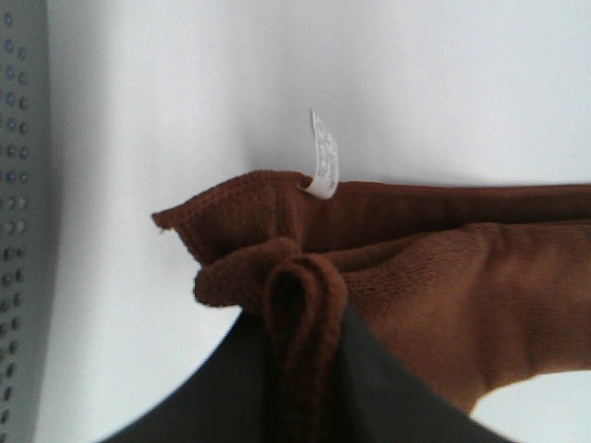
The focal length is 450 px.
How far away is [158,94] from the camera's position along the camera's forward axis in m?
0.233

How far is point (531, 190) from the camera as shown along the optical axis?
23.8 cm

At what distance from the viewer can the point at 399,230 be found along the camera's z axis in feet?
0.706

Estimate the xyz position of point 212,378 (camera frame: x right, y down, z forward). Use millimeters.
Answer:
(-13, 30, 76)

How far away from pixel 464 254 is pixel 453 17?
0.125m

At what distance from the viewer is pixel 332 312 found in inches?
3.95

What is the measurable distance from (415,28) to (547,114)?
8.4 cm

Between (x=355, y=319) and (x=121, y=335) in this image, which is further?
(x=121, y=335)

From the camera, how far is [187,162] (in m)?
0.235

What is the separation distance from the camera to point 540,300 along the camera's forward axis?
0.707 feet

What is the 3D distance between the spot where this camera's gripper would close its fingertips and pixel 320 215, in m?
0.089

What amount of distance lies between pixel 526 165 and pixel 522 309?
0.253 feet

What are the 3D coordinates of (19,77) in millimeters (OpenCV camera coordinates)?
(-121, -55, 203)

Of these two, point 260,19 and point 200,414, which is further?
point 260,19

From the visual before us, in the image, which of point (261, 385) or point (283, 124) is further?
point (283, 124)

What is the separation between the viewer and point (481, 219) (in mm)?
223

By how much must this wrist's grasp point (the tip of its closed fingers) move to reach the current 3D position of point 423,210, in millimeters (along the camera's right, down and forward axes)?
(62, -27, 96)

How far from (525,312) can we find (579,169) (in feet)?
0.285

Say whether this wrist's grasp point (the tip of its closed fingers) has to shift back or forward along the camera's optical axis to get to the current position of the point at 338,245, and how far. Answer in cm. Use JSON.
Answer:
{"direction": "forward", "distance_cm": 8.5}

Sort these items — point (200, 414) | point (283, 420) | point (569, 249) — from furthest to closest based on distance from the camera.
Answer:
point (569, 249) → point (283, 420) → point (200, 414)

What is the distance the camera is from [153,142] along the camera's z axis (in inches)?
9.19

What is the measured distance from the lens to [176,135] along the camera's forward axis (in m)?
0.234

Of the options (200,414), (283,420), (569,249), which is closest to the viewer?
(200,414)

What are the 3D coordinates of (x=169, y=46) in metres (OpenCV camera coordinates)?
(-0.063, -0.078, 0.232)

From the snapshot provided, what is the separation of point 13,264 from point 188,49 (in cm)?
12.9

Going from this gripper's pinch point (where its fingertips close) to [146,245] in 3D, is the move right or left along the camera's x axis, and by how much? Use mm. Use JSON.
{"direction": "left", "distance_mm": 76}

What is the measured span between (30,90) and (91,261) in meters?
0.086
